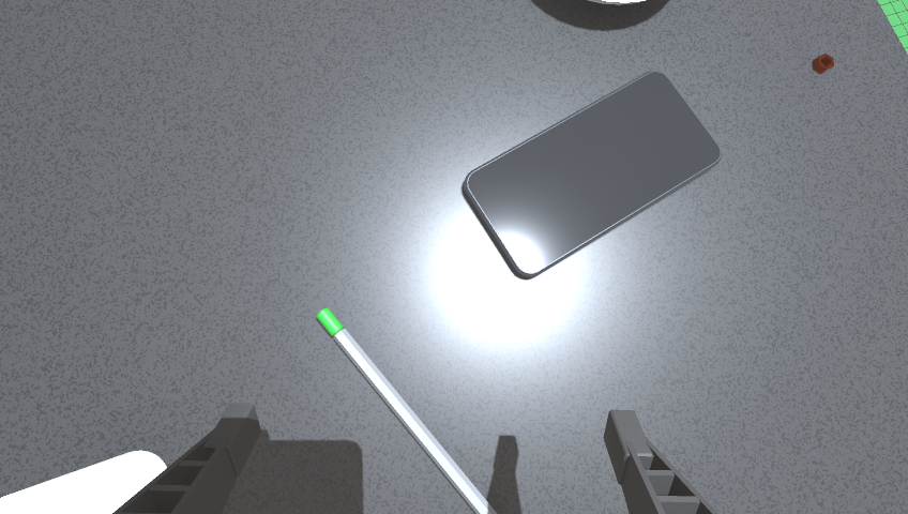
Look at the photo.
Point x=313, y=127 lies ahead of the gripper tips, along the gripper axis, by 6.4 inches.
In the end effector's frame, the nut near x=826, y=65's up/down displacement from the approach line is 3.3 inches up.
Compared with the jaws, the nut near x=826, y=65 is off to the right.
Between the pencil near x=405, y=413 and the phone near x=590, y=172, the end effector is closest to the pencil.
Measured from the fingertips, the cylinder near x=88, y=487 is 5.7 inches away.
The in-plane displacement between the gripper axis and point x=479, y=61 amounts to 0.7 inches right and 3.4 inches up.
